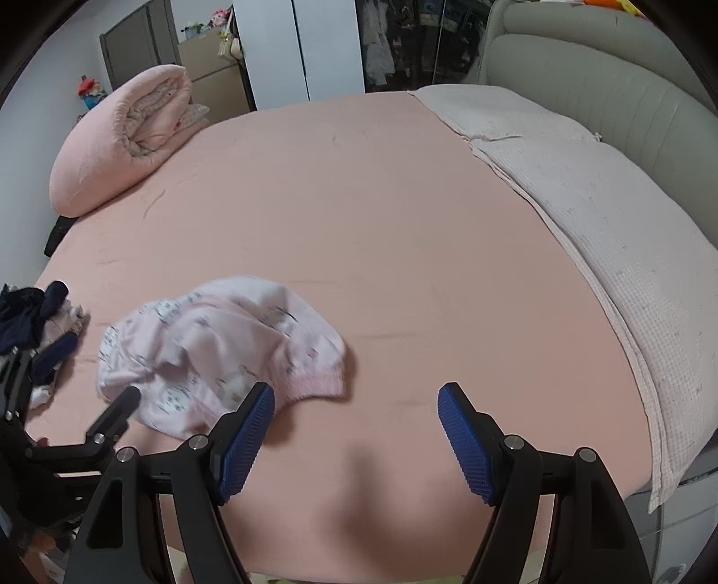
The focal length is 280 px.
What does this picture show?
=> It shows a bed seen from a robot's gripper camera, with a crumpled piece of patterned fabric lying on the sheet.
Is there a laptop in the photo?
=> No, there is no laptop in view.
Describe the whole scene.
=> A bed with a pink sheet fills most of the view, with a rolled pink quilt at the far left and white bedding along the padded headboard on the right. A pale pink patterned garment lies crumpled near the front, with some dark clothing at the left edge. Black gripper jaws with blue pads reach in from the bottom, and cabinets stand in the background.
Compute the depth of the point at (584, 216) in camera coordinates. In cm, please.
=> approx. 28.0 cm
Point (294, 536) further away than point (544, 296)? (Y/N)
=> N
